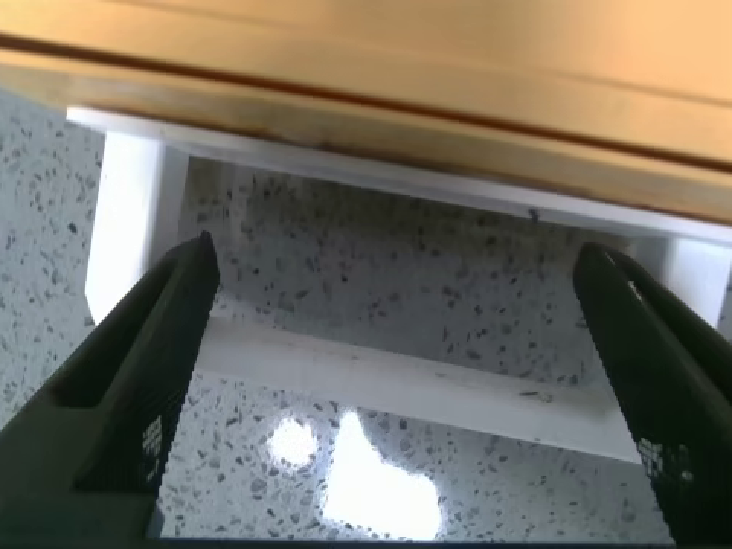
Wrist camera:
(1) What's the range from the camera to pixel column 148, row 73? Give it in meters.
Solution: Its depth is about 0.080 meters.
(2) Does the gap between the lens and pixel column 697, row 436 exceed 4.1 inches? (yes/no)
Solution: No.
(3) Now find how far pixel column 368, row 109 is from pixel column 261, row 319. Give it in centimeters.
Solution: They're about 9.6 centimeters apart.
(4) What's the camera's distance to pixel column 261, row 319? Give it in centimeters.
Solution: Depth: 15.9 centimeters.
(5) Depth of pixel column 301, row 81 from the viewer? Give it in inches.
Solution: Pixel column 301, row 81 sits about 3.0 inches away.
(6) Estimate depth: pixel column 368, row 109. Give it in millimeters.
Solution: About 78 millimeters.
